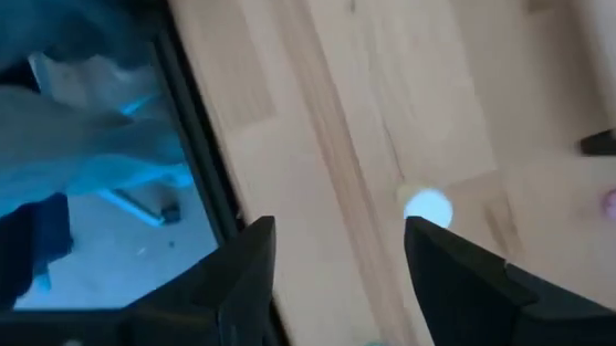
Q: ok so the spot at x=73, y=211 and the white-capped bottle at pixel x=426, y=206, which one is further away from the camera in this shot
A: the spot at x=73, y=211
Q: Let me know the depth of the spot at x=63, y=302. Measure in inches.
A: 48.9 inches
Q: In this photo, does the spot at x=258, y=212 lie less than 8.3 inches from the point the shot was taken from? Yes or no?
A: no
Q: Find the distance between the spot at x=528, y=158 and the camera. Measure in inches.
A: 10.0 inches
